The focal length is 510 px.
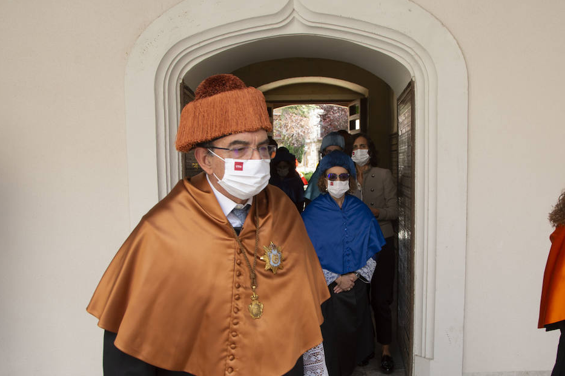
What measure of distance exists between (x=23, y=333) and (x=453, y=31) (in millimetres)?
3852

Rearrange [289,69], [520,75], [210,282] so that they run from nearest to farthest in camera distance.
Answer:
[210,282]
[520,75]
[289,69]

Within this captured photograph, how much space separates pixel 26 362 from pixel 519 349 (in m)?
3.73

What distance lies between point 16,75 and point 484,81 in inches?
131

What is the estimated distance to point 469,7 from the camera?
11.7 ft

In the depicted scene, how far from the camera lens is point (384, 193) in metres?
4.72

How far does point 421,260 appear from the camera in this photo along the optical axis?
374 centimetres

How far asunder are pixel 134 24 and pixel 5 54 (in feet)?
3.10

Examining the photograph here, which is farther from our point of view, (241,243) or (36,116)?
(36,116)

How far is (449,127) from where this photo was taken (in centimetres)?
357

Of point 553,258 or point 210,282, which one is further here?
point 553,258

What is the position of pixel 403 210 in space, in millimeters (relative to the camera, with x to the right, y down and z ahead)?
(1113, 210, 4602)

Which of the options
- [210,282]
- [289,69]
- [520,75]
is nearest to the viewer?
[210,282]

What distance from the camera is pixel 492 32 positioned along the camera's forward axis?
11.7 feet

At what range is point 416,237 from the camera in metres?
3.76

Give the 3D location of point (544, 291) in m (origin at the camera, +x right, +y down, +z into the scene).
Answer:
(1.09, 0.43, 2.03)

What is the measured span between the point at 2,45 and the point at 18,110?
0.46m

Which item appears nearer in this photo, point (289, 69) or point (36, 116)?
point (36, 116)

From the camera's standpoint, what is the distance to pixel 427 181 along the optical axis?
3.67m

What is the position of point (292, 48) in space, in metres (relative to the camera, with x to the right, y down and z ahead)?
(0.09, -1.14, 4.23)

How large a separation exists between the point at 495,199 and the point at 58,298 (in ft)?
10.8

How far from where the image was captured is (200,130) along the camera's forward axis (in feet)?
5.75

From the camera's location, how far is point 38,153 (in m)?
3.83
